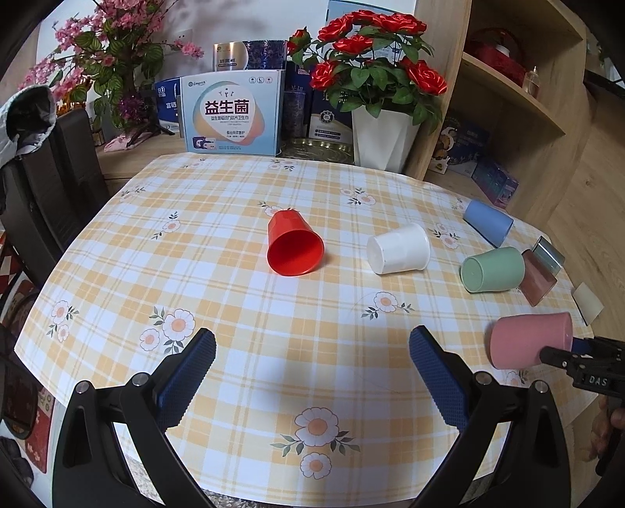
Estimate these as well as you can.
[request] Would the blue cup @ <491, 223> be in the half of this photo touching the neighbouring image if the neighbour went on the right?
[A] no
[B] yes
[reply] [B] yes
[request] Which direction, right or left as seen in the image, should the green cup @ <498, 269> be nudged to get it farther from the red cup @ <296, 249>?
[A] right
[B] left
[reply] [A] right
[request] If the box drawn around the white cup @ <402, 249> is expanded until it covers the green cup @ <498, 269> too, which vertical edge of the box stays where it was, the right or left one?
[A] left
[B] right
[reply] [A] left
[request] To push the blue cup @ <491, 223> aside, should the gripper travel along the left or right part of the frame?
[A] right
[B] left
[reply] [A] right
